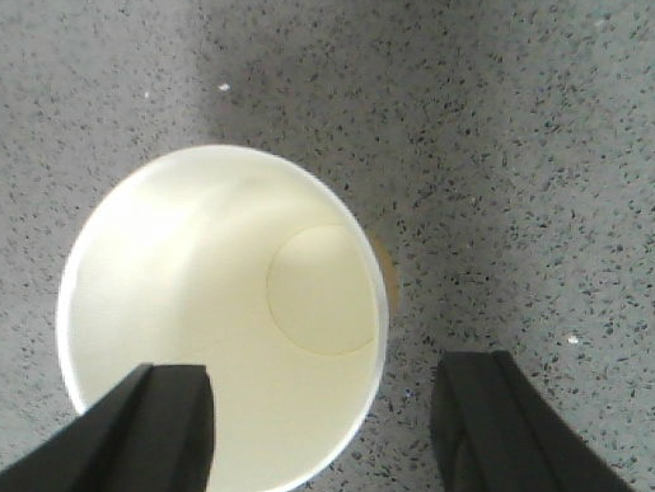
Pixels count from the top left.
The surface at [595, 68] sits 257mm from the camera.
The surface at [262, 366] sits 241mm from the camera.
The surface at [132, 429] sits 94mm from the camera.
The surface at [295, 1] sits 289mm from the camera.
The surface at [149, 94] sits 306mm from the camera.
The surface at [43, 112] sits 321mm from the camera.
